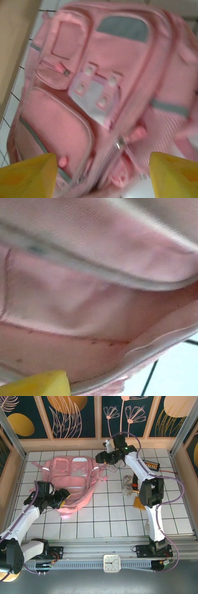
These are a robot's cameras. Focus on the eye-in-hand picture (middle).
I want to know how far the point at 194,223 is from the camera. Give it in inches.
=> 6.3 in
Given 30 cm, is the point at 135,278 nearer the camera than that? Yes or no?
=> yes
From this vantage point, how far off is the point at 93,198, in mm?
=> 136 mm
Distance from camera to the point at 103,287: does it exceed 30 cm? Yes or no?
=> no
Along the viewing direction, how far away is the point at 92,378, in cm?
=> 14.9 cm
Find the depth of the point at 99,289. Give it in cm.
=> 17.1 cm
